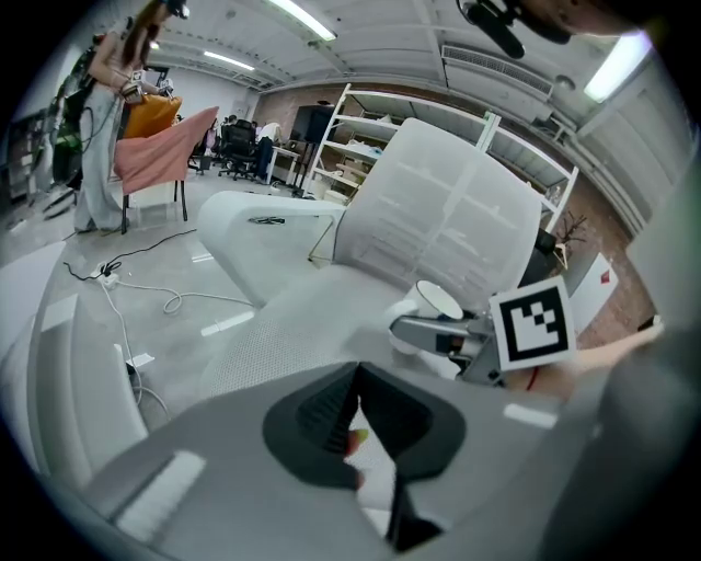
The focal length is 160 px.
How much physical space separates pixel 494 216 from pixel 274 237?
1.349m

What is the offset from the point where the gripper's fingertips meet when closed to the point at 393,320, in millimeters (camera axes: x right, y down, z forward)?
(34, -6, 69)

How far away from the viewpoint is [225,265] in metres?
0.161

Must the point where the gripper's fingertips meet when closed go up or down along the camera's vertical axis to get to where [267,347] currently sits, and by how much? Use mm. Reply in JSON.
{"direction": "down", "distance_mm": 31}

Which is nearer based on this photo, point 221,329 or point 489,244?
point 489,244

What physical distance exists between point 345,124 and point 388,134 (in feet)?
2.380

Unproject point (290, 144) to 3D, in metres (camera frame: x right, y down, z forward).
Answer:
(-1.371, -2.820, 2.771)

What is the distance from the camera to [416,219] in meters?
0.362

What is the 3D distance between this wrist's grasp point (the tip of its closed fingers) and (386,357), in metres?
0.147

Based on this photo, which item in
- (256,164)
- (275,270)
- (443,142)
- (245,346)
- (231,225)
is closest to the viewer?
(231,225)

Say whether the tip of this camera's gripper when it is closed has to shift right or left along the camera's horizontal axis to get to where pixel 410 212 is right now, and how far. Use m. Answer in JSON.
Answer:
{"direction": "right", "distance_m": 0.117}

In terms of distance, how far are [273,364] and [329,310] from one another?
0.410ft

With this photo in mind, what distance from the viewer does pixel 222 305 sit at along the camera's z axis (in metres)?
0.579

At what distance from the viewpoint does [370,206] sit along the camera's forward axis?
1.144 feet

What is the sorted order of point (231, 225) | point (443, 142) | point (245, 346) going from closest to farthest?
point (231, 225)
point (245, 346)
point (443, 142)

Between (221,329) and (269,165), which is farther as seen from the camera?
(269,165)

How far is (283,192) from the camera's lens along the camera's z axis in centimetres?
255.5

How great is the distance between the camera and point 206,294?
0.575 metres

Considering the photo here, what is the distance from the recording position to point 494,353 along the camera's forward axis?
12.2 cm

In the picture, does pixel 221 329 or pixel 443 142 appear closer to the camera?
pixel 443 142

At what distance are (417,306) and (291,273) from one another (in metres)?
0.894

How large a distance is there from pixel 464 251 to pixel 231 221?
1.492ft

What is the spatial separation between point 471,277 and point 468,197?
0.664 ft

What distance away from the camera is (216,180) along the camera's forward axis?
1.946 metres

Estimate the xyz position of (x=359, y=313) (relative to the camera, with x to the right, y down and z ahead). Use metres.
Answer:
(0.007, 0.065, 0.296)

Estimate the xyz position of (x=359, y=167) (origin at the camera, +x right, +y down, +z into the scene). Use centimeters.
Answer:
(4.5, -140.0, 185.1)

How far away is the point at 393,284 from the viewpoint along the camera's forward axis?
1.467 ft
